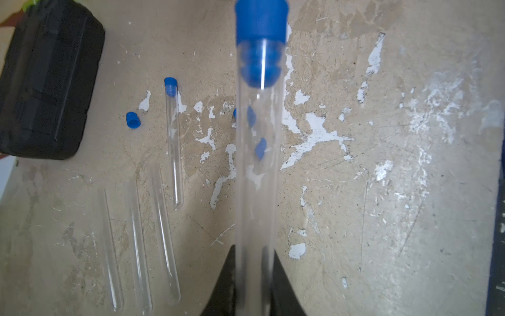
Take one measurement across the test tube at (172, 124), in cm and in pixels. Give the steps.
Real span ~ 16.2 cm
Edge pixels: (170, 77), (177, 208)
Apparent span = sqrt((177 - 170)**2 + (208 - 77)**2) = 131 px
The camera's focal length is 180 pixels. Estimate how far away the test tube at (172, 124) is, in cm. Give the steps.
Distance = focal length * real span / apparent span = 180 * 16.2 / 131 = 22.3 cm
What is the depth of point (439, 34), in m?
0.16
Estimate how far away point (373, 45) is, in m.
0.17
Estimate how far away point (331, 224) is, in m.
0.16
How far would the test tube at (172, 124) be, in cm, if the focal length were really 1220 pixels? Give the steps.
Distance = focal length * real span / apparent span = 1220 * 16.2 / 131 = 150.9 cm
